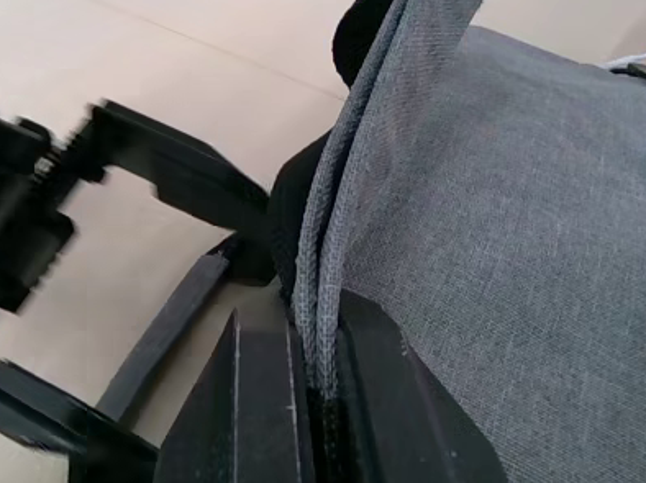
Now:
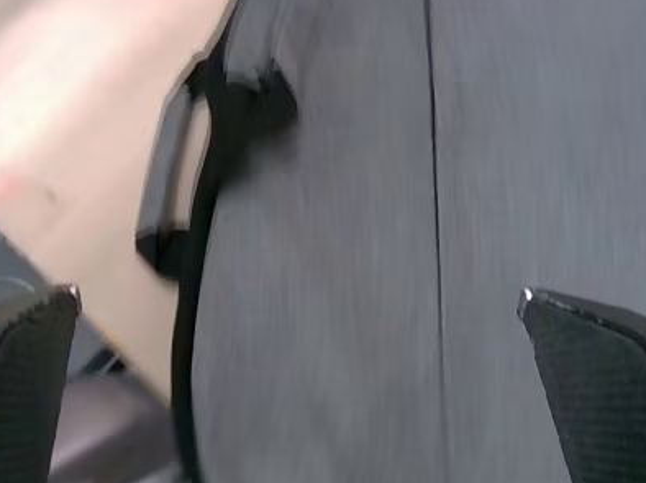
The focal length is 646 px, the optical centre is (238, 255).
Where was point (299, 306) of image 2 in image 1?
out of view
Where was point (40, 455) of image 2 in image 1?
on the gripper
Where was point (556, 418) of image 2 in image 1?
on the gripper
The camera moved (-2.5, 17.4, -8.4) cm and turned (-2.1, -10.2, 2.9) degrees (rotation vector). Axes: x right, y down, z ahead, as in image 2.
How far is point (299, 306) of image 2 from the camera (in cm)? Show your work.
Same point in image 1: out of view, so can't triangulate
Estimated depth ≈ 21.4 cm
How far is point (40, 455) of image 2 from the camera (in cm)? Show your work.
Same point in image 1: it moves with the camera, so can't triangulate
Estimated depth ≈ 8.6 cm
